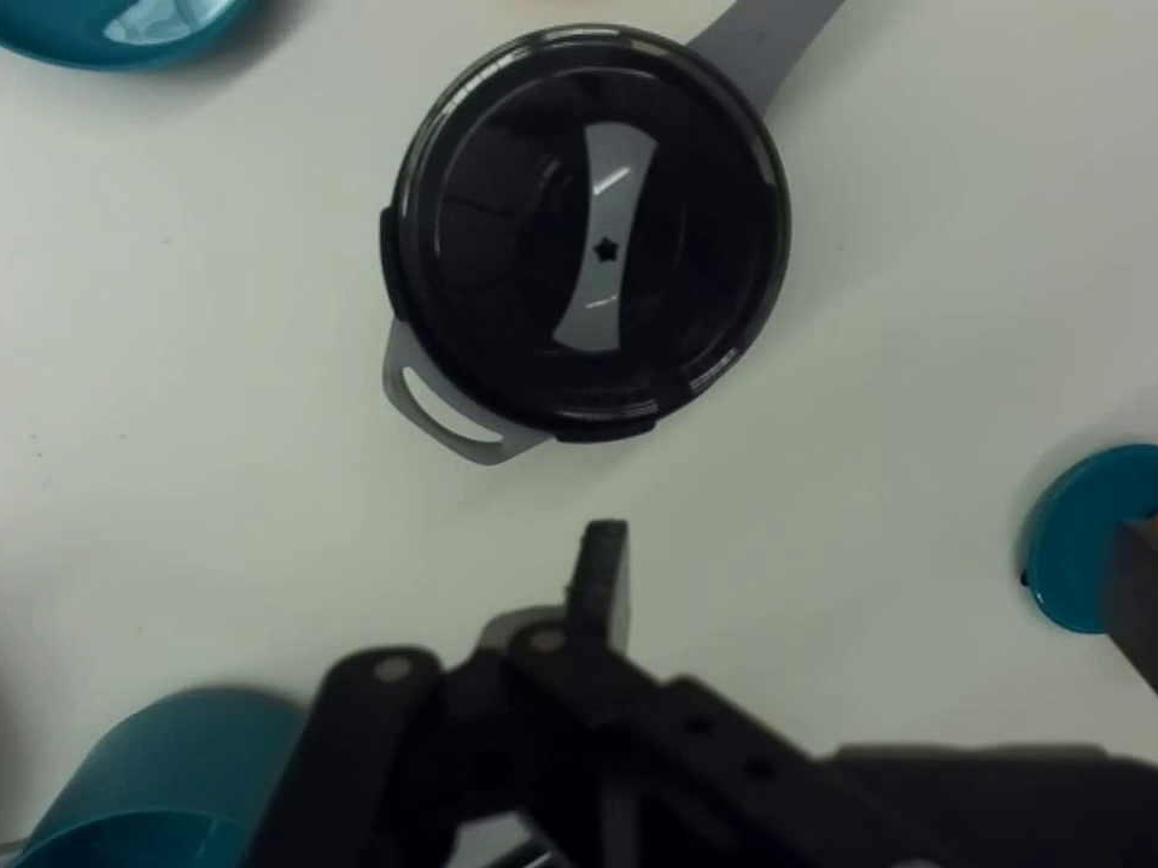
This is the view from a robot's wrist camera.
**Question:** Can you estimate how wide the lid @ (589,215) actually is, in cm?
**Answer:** 11 cm.

